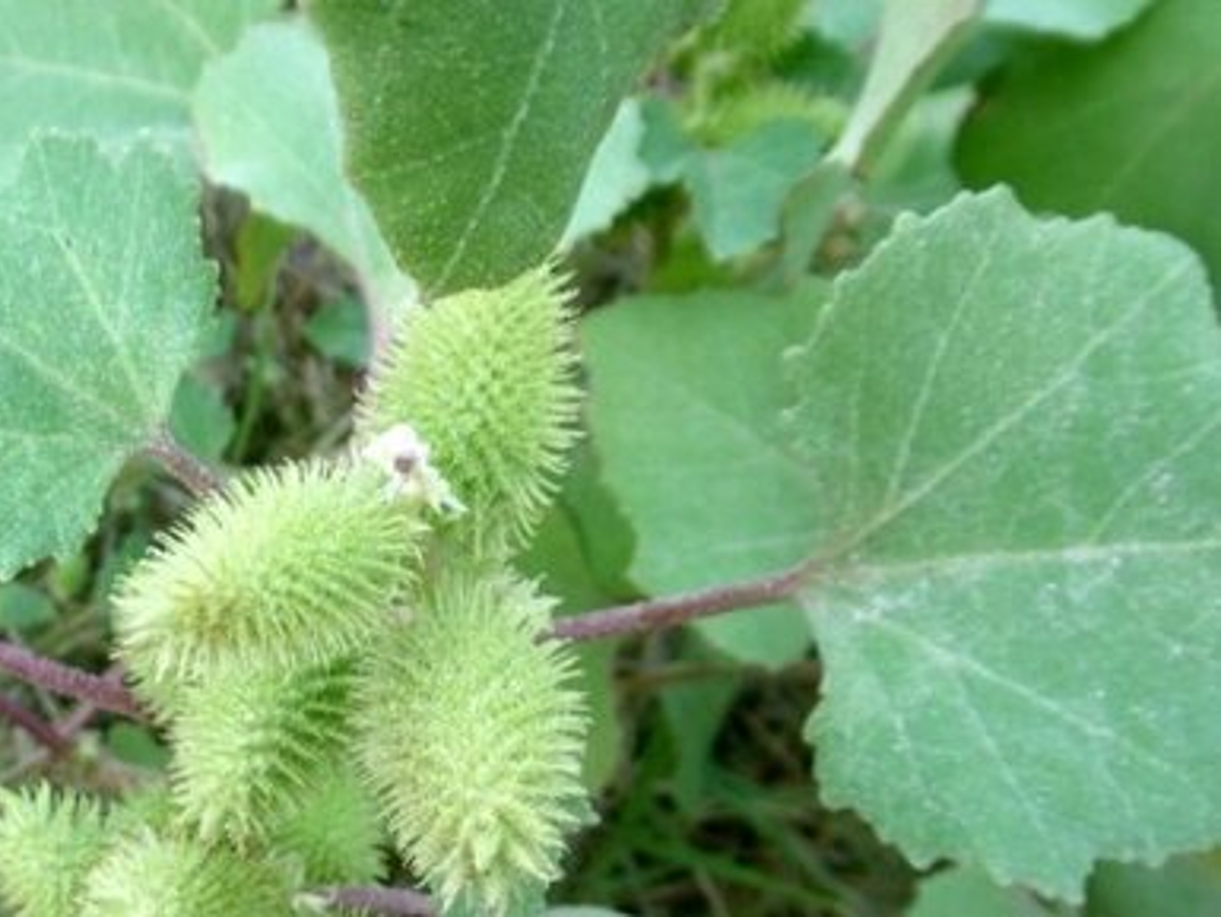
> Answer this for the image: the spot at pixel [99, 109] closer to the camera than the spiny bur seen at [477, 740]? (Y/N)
N
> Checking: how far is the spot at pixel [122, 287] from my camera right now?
~28.7cm
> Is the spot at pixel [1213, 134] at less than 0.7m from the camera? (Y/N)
Y
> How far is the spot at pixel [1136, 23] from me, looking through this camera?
~36.2cm
